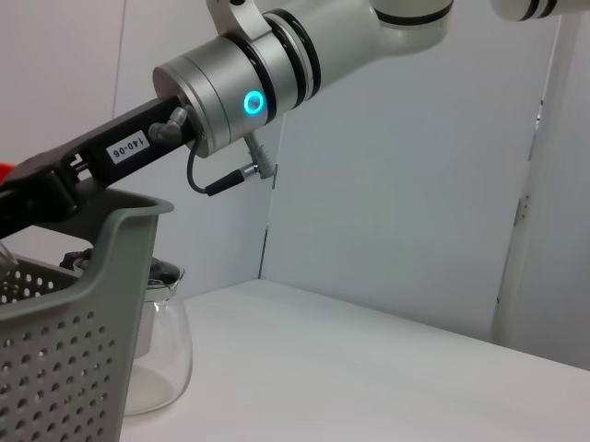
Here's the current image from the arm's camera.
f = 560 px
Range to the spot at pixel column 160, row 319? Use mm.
About 476 millimeters
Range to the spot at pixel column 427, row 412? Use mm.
About 574 millimeters
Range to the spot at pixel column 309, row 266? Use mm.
About 984 millimeters
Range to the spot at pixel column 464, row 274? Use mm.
About 893 millimeters
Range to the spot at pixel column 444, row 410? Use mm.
About 584 millimeters
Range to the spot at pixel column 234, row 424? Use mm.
About 485 millimeters
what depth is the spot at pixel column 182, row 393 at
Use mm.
About 509 millimeters
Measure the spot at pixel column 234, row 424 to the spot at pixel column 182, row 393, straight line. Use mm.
About 58 millimeters
